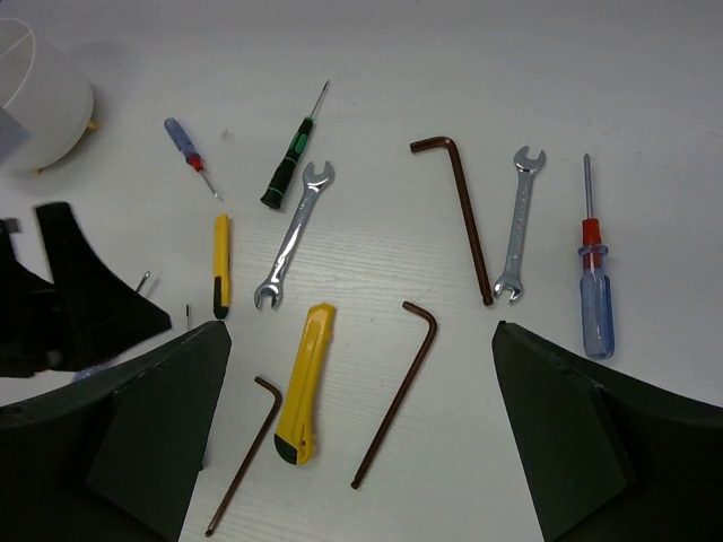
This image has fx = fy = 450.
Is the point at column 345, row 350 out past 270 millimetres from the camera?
Yes.
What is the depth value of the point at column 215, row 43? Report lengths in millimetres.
515 millimetres.
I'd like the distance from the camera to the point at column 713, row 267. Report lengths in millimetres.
307 millimetres.
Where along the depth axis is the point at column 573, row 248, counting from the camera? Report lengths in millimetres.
337 millimetres.
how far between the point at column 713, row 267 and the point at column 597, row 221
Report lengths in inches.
3.2 inches.
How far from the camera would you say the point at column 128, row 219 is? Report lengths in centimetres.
46.9 centimetres.
